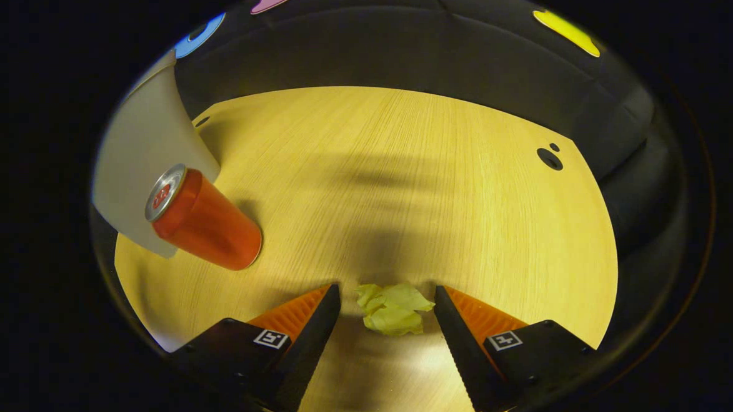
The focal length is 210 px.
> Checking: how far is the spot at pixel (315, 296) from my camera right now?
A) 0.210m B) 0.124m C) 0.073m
B) 0.124m
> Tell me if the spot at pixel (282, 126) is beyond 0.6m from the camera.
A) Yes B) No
B) No
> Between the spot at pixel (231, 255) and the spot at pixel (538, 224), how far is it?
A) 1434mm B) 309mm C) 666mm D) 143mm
B) 309mm
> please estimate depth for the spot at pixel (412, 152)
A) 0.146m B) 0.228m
B) 0.228m
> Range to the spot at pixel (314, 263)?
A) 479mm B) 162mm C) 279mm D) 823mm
B) 162mm
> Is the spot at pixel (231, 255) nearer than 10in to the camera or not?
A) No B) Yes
B) Yes
